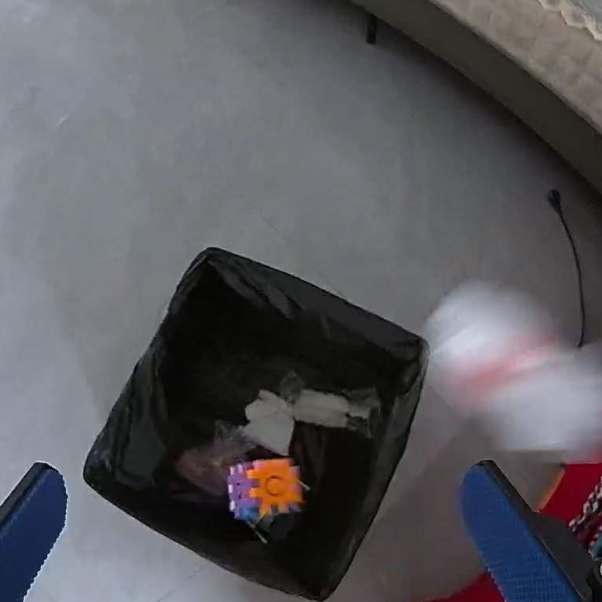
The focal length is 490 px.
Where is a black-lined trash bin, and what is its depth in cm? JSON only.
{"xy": [177, 347], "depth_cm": 62.3}
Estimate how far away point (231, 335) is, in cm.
72.1
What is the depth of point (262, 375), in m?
0.740
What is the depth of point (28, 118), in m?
0.965
